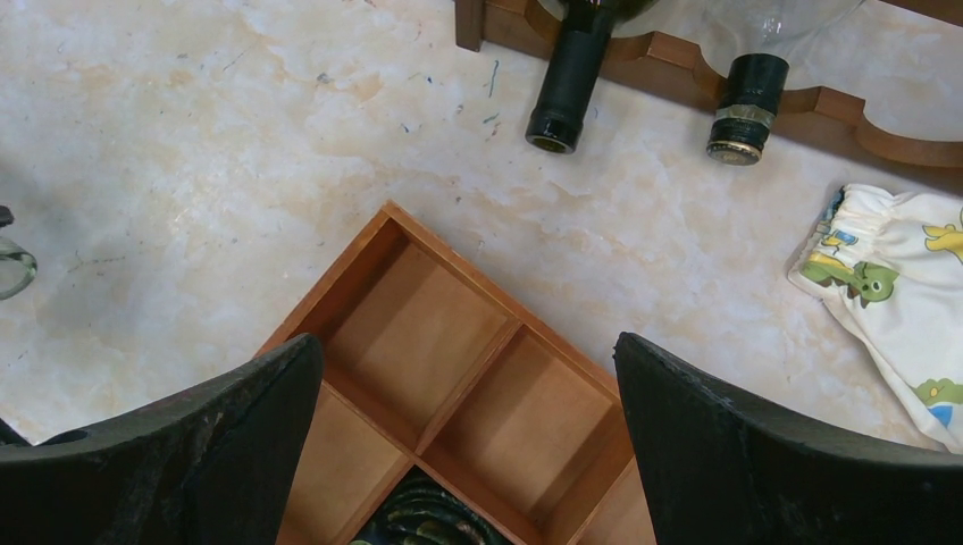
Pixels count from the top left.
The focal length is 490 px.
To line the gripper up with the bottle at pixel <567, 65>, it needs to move 5 centimeters right.
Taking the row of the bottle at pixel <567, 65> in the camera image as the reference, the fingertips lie below it.
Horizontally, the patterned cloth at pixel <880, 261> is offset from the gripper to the right.
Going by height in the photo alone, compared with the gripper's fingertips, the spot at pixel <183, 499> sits lower.
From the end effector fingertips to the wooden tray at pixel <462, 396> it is 10 centimeters.
